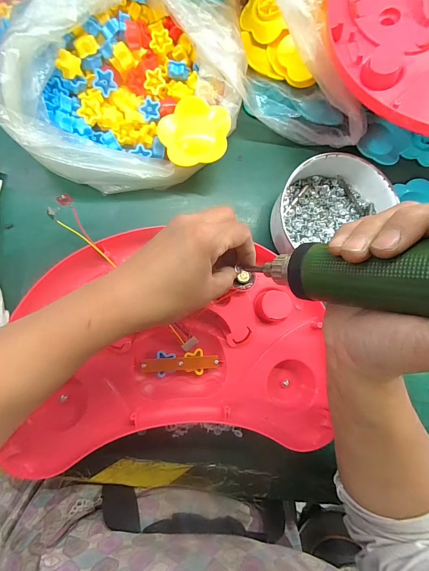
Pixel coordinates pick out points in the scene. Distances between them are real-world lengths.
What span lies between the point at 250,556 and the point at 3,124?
41.1cm

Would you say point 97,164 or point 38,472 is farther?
point 97,164

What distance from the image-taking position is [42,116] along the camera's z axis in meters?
0.300

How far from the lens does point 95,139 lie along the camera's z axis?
0.333 meters

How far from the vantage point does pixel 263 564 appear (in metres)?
0.184

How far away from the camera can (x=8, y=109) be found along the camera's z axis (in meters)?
0.270

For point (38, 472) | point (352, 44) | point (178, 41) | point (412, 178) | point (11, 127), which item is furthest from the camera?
point (412, 178)

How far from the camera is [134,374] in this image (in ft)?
0.949

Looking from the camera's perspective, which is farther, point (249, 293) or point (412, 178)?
point (412, 178)

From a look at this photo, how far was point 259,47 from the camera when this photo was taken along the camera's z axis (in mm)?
374

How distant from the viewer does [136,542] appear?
20.8cm

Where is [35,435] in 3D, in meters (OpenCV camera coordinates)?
(-0.167, 0.140, 0.265)

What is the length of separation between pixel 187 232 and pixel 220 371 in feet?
0.560

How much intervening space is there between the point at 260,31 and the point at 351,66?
141 millimetres

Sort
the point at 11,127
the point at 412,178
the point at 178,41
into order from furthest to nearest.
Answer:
the point at 412,178 > the point at 178,41 > the point at 11,127

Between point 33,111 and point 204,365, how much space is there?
0.318m

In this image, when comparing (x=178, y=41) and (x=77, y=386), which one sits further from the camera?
(x=178, y=41)

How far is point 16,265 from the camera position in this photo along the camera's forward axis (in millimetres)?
320

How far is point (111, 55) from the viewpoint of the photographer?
319 mm

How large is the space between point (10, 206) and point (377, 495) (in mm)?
462

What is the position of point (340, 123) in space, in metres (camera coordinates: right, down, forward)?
(0.165, -0.212, 0.372)

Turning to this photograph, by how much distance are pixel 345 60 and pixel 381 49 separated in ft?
0.114

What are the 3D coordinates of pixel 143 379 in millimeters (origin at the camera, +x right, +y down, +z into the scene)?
(-73, 97, 292)
